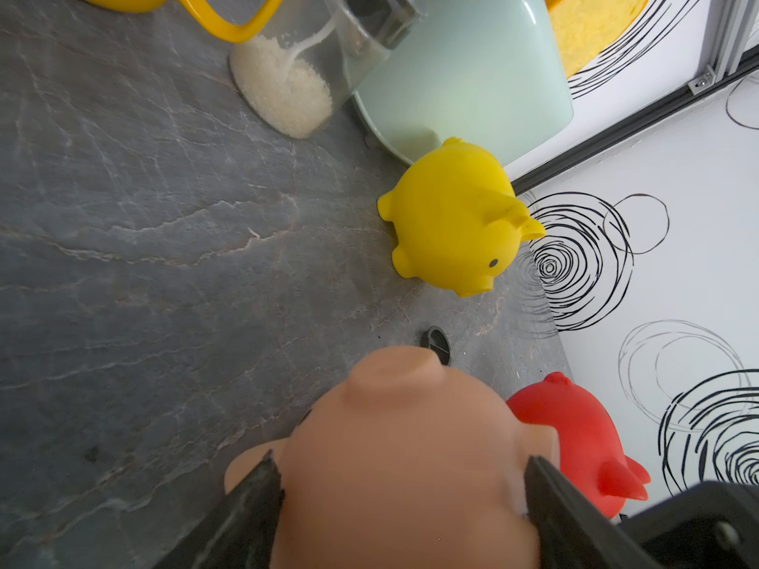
Prompt: is the gripper right of the red piggy bank at (610, 479)
Response: No

Prompt: Left or right of the gripper: the yellow piggy bank at (452, 208)?
Response: Right

Prompt: Is the yellow piggy bank at (452, 208) beyond where the jaws end up after a 10 cm advance along their pointing direction?
Response: Yes

